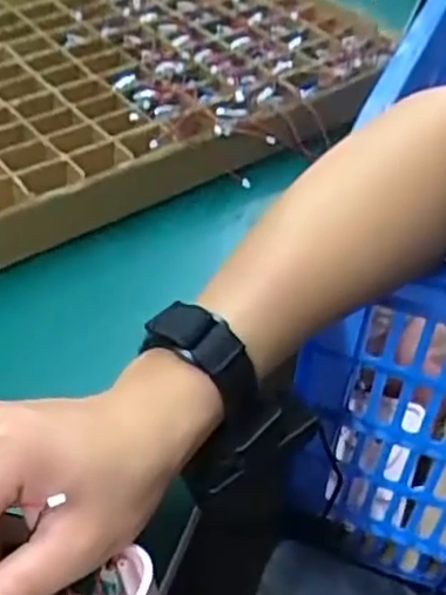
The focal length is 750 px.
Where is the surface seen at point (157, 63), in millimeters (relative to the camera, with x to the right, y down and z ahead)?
(-54, -189, 631)

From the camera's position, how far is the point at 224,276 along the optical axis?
0.369m

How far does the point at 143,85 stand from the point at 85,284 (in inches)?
6.74

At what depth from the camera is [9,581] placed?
267mm

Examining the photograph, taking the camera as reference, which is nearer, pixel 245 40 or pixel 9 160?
pixel 9 160

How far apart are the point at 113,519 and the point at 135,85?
0.400m

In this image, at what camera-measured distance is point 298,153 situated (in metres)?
0.605

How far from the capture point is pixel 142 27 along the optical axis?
671mm

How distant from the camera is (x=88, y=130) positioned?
1.825 ft

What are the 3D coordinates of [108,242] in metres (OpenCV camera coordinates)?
(-0.080, -0.038, 0.526)

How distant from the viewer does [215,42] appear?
66.0 cm

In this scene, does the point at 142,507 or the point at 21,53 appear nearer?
the point at 142,507

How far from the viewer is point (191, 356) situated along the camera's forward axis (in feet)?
1.072

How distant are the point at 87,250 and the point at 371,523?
0.320 m

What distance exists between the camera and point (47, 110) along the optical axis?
56.8cm

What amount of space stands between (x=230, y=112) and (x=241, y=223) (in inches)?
3.23

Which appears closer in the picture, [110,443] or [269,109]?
[110,443]

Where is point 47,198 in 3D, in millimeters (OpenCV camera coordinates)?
(-114, -63, 486)

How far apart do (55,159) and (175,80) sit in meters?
0.137

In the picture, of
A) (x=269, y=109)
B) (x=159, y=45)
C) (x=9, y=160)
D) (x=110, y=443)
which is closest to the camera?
(x=110, y=443)

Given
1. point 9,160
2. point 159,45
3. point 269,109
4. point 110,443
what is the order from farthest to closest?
1. point 159,45
2. point 269,109
3. point 9,160
4. point 110,443

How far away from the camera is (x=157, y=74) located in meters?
0.615

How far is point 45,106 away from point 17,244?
5.28 inches
